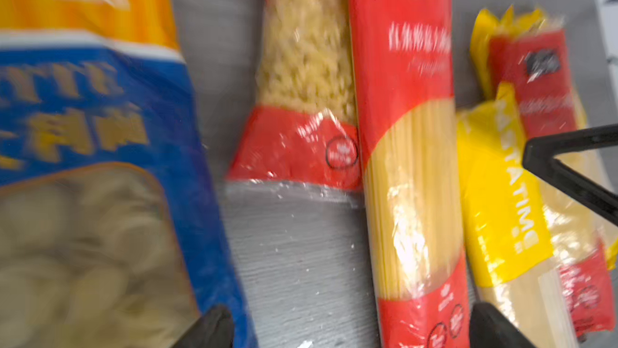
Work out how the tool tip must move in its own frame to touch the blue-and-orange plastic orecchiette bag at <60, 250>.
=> Move the gripper 9.3 centimeters to the left, 1.4 centimeters up and 1.4 centimeters forward.
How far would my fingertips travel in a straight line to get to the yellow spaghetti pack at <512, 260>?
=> The yellow spaghetti pack at <512, 260> is 22.1 centimeters away.
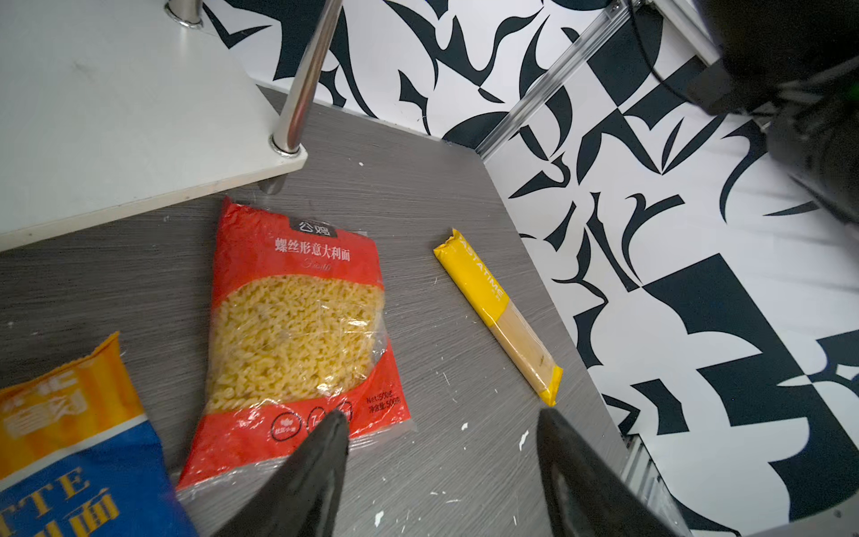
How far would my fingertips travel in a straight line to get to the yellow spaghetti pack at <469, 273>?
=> The yellow spaghetti pack at <469, 273> is 39.8 centimeters away.
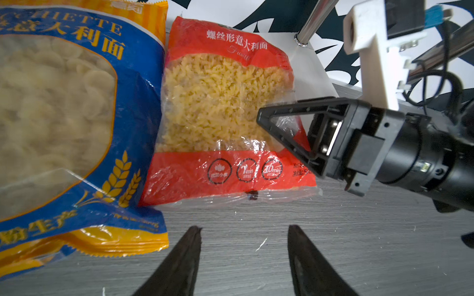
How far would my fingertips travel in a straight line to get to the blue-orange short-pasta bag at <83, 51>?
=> The blue-orange short-pasta bag at <83, 51> is 18.2 centimeters away.
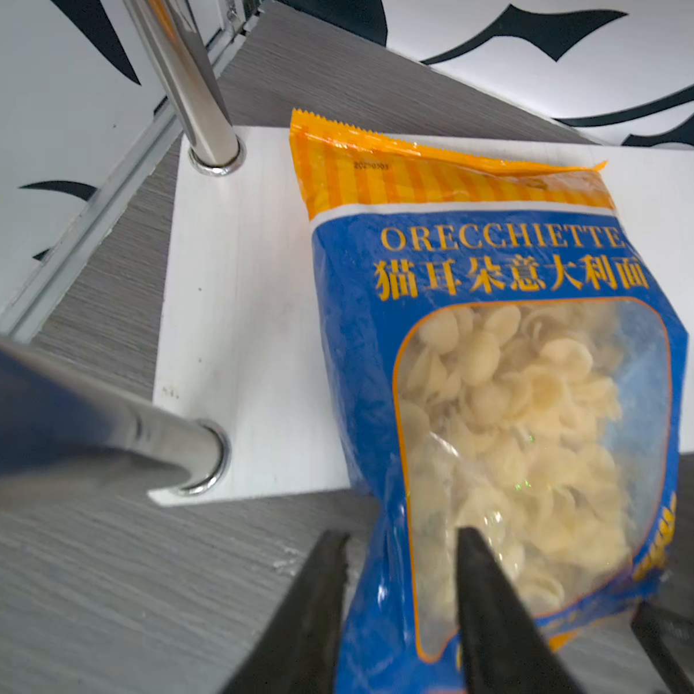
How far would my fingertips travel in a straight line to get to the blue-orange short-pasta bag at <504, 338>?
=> The blue-orange short-pasta bag is 9.7 centimeters away.
